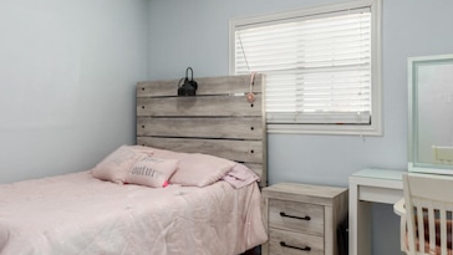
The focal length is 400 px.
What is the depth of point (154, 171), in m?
3.008
